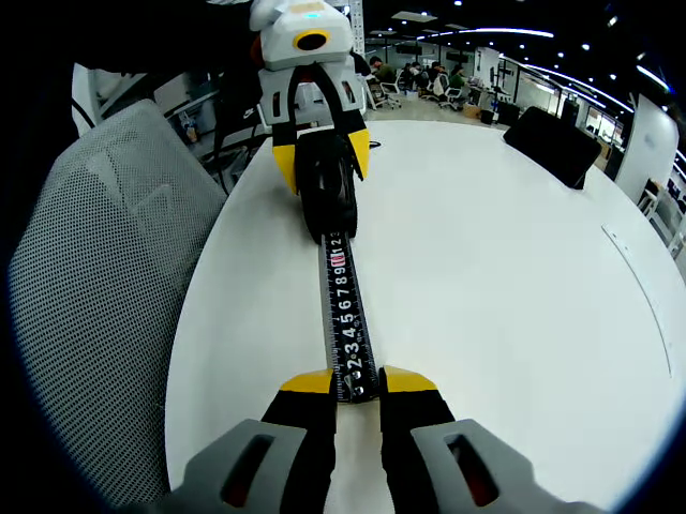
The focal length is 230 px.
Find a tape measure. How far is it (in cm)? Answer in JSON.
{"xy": [356, 374], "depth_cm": 11.3}
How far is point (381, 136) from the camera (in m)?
0.393
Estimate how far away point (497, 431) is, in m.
0.088
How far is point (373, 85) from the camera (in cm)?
323.0
